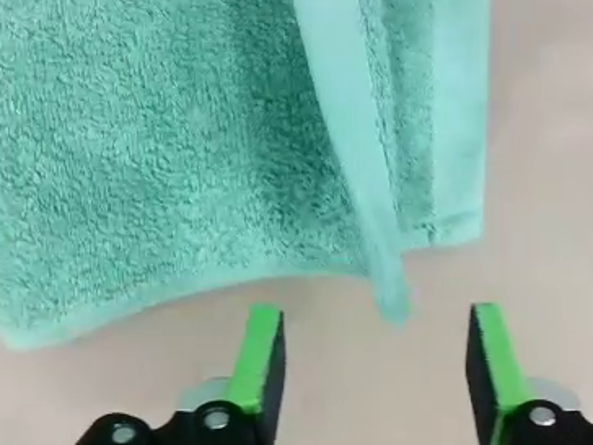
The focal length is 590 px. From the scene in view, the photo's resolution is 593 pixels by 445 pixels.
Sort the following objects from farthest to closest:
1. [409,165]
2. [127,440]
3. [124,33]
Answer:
[409,165] > [124,33] > [127,440]

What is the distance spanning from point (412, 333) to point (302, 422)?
5.8cm

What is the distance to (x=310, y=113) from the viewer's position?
0.567 ft

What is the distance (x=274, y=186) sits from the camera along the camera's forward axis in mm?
181

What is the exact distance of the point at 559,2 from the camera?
6.75 inches

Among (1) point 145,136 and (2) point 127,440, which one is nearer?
(2) point 127,440

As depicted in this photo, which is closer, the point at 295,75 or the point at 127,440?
the point at 127,440

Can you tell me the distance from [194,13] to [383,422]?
177 mm

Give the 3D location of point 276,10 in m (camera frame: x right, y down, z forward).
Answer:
(-0.006, -0.059, 0.158)

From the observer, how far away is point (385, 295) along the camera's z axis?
203 millimetres

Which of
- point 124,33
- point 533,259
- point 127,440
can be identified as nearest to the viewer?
point 127,440

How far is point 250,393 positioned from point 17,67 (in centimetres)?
11.1

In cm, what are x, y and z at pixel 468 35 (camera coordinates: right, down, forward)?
(5.2, -5.8, 17.1)

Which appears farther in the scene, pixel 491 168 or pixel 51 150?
pixel 491 168

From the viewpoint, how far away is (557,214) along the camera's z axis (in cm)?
20.8

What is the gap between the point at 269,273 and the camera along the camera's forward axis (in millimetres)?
195

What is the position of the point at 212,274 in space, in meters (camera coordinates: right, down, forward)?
(-0.027, 0.017, 0.192)

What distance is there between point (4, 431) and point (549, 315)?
230mm

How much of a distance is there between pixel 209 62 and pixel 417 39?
0.062 metres

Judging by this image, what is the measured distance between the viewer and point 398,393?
0.762 feet

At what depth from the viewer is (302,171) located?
180mm

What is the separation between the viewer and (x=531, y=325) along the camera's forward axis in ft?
0.757

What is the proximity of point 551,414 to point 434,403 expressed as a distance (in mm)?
144
